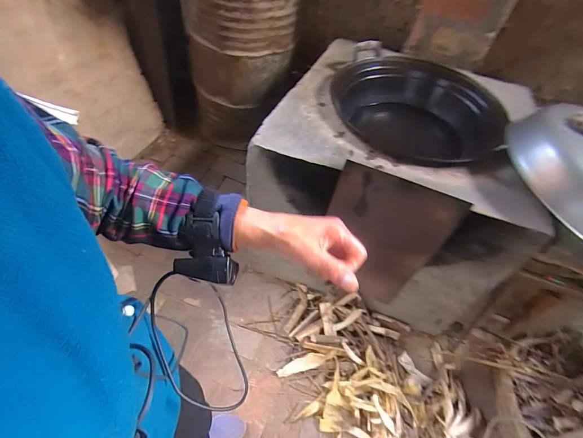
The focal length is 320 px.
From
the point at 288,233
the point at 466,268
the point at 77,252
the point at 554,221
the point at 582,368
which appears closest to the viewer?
the point at 77,252

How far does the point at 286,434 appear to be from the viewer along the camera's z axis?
3.598 ft

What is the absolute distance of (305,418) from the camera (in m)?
1.128

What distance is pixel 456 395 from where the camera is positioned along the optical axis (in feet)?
3.892

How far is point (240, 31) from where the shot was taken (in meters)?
1.321

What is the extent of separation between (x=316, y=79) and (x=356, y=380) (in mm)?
1131

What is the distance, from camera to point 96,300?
19.7cm

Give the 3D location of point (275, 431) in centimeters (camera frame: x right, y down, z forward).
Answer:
(-5.3, 72.7, 109.9)

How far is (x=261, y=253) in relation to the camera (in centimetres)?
146.0

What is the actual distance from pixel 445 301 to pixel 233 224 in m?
1.035

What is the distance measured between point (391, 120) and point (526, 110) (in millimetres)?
507

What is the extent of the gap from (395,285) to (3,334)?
3.769ft

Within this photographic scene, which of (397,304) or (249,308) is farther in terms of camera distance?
(249,308)

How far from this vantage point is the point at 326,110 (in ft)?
3.512

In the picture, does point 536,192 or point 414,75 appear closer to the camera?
point 536,192

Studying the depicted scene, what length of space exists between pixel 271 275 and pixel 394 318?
55.7cm

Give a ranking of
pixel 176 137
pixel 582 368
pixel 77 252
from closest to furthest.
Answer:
pixel 77 252 → pixel 582 368 → pixel 176 137

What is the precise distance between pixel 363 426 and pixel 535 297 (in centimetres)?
71.7

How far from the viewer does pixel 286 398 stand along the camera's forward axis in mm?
1169

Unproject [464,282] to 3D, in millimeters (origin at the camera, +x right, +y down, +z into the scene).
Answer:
(559, 205, 1037)

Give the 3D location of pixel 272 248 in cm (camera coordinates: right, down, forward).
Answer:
(-2.1, 3.2, 35.5)

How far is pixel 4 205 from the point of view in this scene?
0.150m
